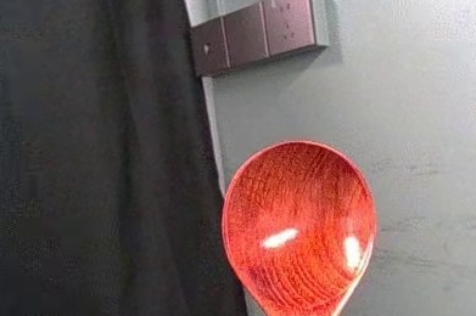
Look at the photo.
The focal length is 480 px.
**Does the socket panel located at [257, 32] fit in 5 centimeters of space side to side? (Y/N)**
N

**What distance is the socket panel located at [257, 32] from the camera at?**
About 74.8 centimeters.

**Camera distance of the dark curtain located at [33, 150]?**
Somewhere near 76.5 centimeters.

